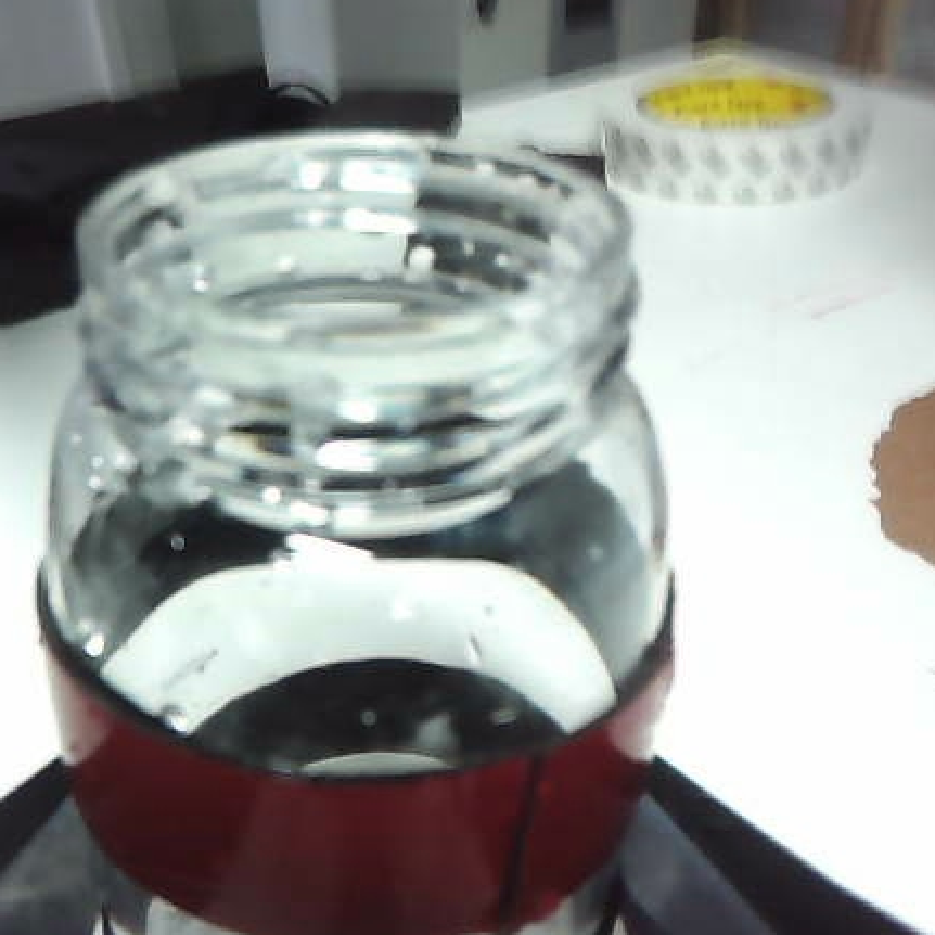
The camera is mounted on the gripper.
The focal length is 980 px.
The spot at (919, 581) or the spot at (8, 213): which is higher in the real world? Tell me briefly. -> It's the spot at (8, 213).
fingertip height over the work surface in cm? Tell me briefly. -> I'd estimate 7.1 cm.
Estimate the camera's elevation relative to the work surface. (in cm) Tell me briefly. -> It's 15.7 cm up.
